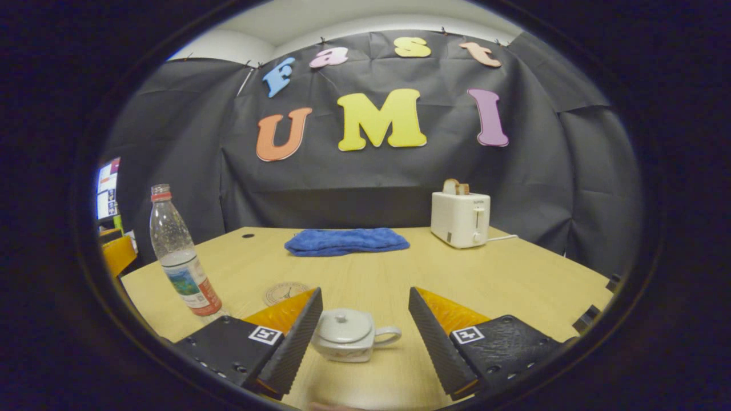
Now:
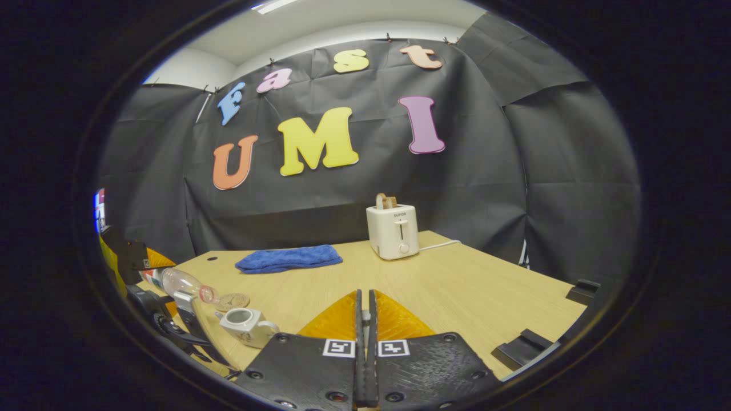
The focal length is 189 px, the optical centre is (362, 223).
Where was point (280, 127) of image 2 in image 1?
[339, 100]
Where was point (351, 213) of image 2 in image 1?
[413, 197]
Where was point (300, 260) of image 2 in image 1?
[364, 243]
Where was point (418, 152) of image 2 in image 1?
[485, 144]
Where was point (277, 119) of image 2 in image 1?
[336, 93]
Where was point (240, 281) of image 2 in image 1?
[292, 265]
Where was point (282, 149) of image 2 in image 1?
[341, 123]
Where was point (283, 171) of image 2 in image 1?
[342, 146]
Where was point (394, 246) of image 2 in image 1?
[469, 234]
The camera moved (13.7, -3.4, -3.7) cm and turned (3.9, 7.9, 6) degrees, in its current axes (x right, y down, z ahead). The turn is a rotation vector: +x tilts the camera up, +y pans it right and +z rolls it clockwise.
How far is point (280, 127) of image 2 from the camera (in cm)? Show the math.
Match in image 1: (339, 100)
Lens distortion: too large to triangulate
Depth by eye ≈ 74.5 cm
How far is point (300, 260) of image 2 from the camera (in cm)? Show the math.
Match in image 1: (364, 243)
Lens distortion: too large to triangulate
Depth by eye ≈ 56.3 cm
